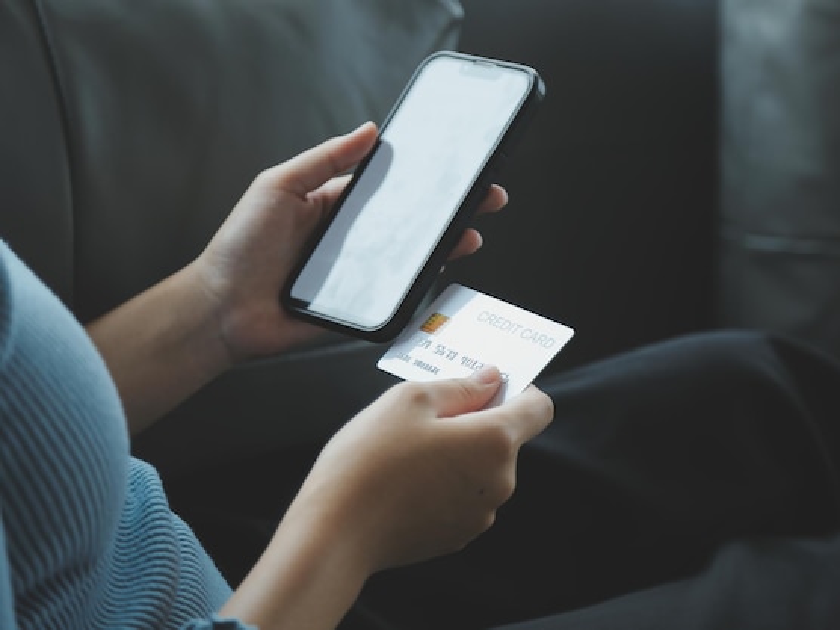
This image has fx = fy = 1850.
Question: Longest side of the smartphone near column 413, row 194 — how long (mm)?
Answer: Roughly 142mm.

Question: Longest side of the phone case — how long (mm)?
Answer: Roughly 141mm.

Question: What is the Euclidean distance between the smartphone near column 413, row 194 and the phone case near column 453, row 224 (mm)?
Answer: Around 30mm.

